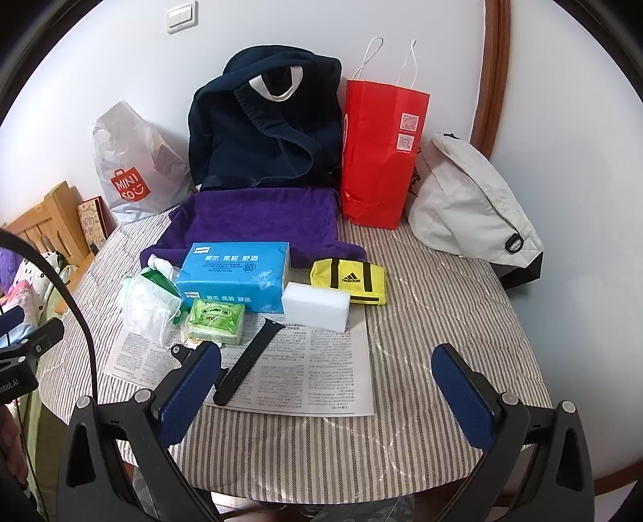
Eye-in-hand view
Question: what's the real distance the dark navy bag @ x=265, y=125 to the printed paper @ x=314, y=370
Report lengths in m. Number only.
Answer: 0.460

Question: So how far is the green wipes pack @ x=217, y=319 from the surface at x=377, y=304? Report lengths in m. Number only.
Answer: 0.222

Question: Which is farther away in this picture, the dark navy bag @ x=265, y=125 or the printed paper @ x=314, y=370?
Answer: dark navy bag

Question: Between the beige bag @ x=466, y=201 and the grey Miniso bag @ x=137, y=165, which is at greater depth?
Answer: grey Miniso bag

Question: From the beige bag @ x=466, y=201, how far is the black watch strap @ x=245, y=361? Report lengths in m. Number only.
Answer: 0.399

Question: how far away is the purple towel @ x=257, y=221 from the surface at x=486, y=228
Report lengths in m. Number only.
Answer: 0.425

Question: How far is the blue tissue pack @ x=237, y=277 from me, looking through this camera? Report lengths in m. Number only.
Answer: 0.304

